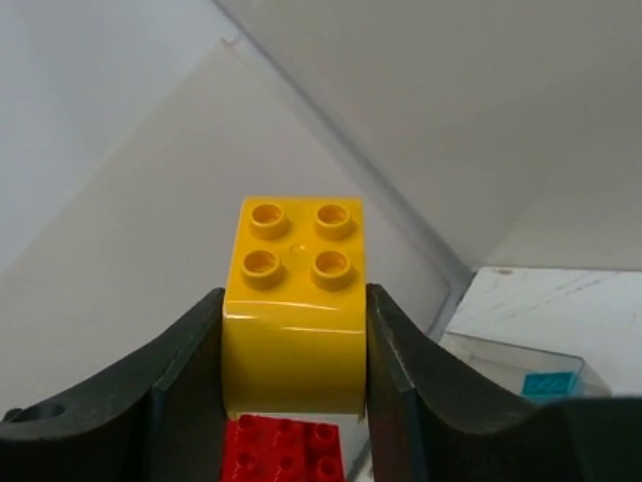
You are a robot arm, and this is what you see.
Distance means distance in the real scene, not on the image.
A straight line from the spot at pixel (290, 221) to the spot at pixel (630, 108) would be 50 cm long.
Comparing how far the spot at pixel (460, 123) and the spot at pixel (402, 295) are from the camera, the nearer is the spot at pixel (460, 123).
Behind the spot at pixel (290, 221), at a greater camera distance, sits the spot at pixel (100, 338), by 61 cm.
